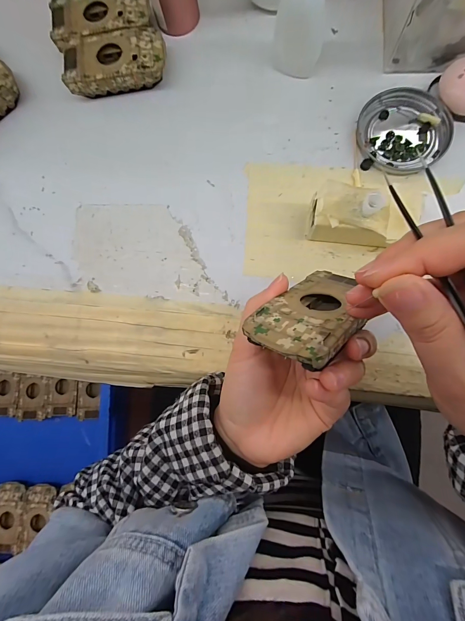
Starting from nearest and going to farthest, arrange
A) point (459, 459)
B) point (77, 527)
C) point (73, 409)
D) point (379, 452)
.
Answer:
point (459, 459)
point (77, 527)
point (379, 452)
point (73, 409)

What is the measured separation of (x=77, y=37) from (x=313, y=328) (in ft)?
1.167

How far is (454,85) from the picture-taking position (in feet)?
0.843

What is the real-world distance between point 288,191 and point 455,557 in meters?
0.290

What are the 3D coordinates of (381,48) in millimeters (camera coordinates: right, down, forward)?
(141, -249, 286)

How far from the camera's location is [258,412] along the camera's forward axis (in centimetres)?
19.9

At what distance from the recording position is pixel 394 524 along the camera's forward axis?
214 millimetres

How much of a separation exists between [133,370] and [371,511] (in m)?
0.217

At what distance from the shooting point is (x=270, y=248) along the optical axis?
0.269 metres

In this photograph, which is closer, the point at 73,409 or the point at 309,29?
the point at 309,29

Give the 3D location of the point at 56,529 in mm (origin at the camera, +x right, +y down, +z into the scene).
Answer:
(-146, 182, 251)

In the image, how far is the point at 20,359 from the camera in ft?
0.897

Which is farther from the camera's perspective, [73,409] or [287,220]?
[73,409]

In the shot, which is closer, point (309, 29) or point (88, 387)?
point (309, 29)

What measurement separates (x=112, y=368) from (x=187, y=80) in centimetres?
29.1

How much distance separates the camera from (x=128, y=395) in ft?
1.660

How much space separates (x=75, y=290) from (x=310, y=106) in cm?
28.0

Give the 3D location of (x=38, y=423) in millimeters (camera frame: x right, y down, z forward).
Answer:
(-311, 182, 484)

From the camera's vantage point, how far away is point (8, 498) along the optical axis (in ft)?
1.535

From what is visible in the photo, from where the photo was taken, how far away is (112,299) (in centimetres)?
27.1

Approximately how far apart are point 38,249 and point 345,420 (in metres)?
0.403

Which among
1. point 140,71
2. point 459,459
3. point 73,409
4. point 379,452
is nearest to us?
point 459,459

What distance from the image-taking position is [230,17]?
30.9cm
